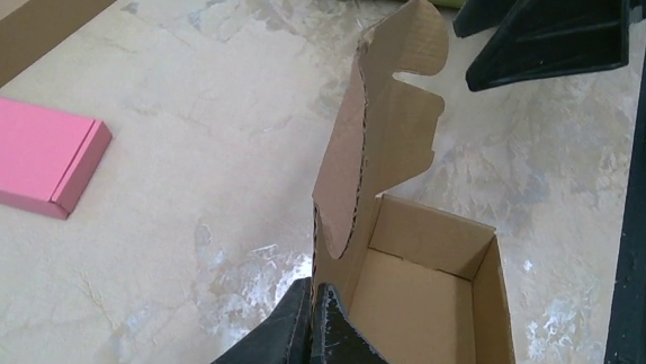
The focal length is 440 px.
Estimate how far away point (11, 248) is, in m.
0.350
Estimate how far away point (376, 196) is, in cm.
32.7
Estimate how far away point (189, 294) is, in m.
0.341
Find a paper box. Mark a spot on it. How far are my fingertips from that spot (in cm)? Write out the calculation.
Where the fingertips would meet: at (314, 290), depth ≈ 14.8 cm
Paper box: at (35, 154), depth ≈ 35.6 cm
Forward = object depth - fingertip depth = 35.6 - 14.8 = 20.8 cm
Right of the fingertips ≈ -24.1 cm
Down from the fingertips ≈ -7.6 cm
Total distance = √(forward² + right² + down²) = √(20.8² + (-24.1)² + (-7.6)²) = 32.7 cm
